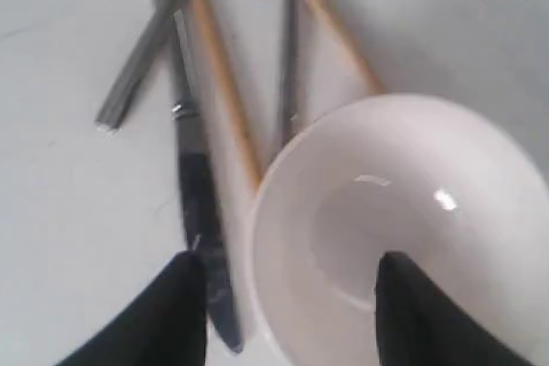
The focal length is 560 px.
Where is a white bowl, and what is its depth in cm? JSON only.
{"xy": [413, 238], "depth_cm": 23.0}
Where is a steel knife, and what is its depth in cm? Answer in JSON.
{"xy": [201, 215], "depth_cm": 22.4}
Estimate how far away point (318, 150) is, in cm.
20.5
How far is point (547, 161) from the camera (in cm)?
25.2
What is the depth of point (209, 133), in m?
0.229
